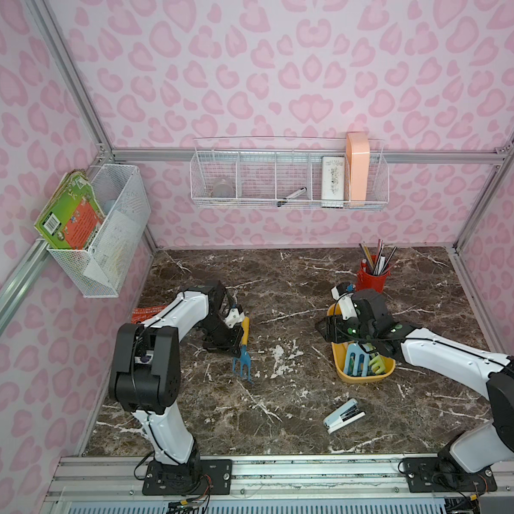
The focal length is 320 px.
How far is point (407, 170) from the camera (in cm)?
103.4
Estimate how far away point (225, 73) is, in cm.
82.7
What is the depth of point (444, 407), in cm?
85.2
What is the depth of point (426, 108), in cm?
89.2
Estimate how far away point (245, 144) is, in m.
0.967
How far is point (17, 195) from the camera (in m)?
0.672
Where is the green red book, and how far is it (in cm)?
(72, 217), 73.4 cm
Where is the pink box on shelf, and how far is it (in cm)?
(358, 144), 83.1 cm
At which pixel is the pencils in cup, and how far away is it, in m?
(378, 264), 1.047 m
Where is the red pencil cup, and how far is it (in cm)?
(379, 281), 105.0 cm
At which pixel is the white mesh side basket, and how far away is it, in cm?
(106, 269), 72.8 cm
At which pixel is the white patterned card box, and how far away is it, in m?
(333, 168), 0.932 m
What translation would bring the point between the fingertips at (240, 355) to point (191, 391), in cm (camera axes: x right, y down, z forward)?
-13.0, 9.4, -2.3
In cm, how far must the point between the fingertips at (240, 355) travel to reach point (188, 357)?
16.7
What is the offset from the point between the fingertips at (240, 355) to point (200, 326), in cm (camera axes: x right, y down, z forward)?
-7.5, -10.6, -13.6
